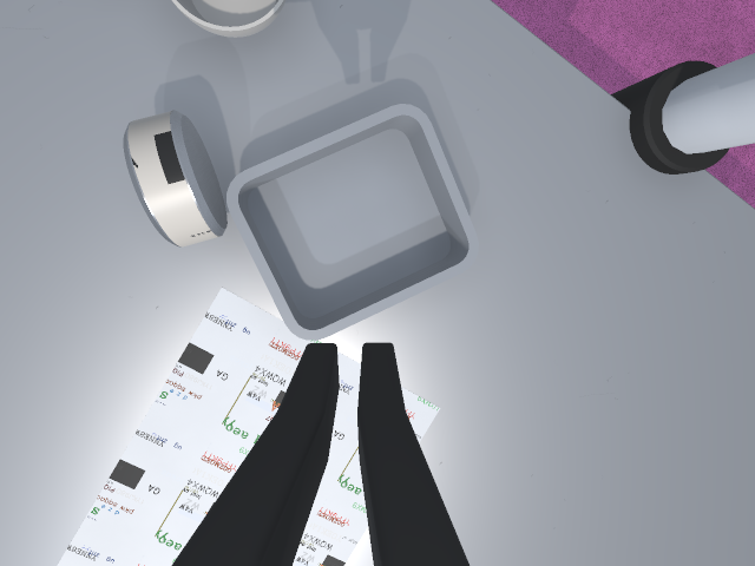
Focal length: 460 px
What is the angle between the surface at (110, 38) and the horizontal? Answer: about 0 degrees
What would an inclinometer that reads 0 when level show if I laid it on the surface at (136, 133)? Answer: about 40 degrees
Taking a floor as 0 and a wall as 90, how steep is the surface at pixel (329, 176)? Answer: about 0 degrees
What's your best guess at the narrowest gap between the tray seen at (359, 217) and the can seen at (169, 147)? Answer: about 0.007 metres
